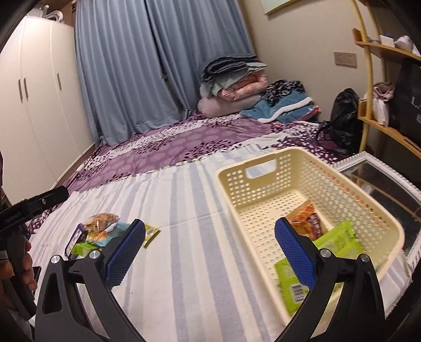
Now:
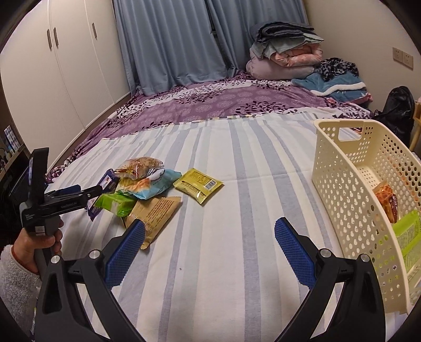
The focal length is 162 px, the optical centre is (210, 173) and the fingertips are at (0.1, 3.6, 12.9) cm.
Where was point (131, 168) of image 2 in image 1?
[94, 223]
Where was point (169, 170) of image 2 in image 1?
[120, 223]
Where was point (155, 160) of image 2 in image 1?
[112, 215]
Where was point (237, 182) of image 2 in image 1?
[170, 227]
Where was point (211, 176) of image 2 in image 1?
[151, 224]
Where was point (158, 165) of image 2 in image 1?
[115, 218]
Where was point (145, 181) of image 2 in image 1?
[103, 233]
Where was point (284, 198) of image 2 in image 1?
[205, 235]
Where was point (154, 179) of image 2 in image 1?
[109, 231]
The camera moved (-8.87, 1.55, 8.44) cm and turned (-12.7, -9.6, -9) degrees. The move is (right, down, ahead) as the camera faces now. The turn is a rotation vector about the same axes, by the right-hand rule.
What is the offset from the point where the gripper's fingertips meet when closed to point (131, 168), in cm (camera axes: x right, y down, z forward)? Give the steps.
In image 1: (94, 223)
Lens distortion: too large to triangulate
Depth: about 29.2 cm
Right of the camera: about -15.5 cm
Down from the camera: about -1.0 cm
Offset = (right, down, depth) - fingertips = (-15.5, -1.0, 29.2) - (0.1, 3.6, 12.9) = (-15.6, -4.6, 16.3) cm
If I closed now, would that point be between the fingertips? no
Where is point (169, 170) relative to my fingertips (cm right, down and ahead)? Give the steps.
In image 1: (120, 223)
Lens distortion: too large to triangulate
Depth: about 29.3 cm
Right of the camera: about -7.6 cm
Down from the camera: about -0.5 cm
Offset = (right, down, depth) - fingertips = (-7.6, -0.5, 29.3) - (0.1, 3.6, 12.9) = (-7.7, -4.1, 16.4) cm
If I closed now, would that point be between the fingertips? no
